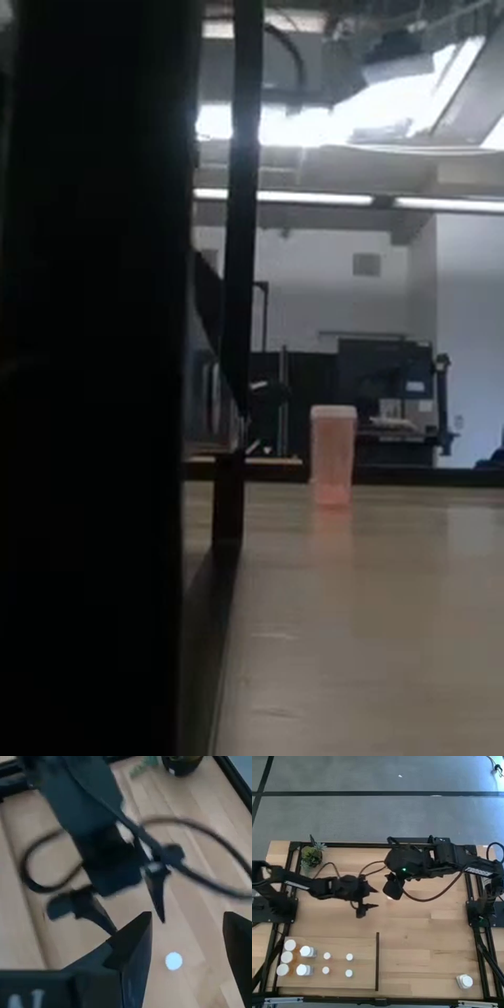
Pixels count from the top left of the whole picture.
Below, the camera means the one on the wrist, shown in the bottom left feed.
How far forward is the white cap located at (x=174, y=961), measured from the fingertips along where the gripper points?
About 0.25 m
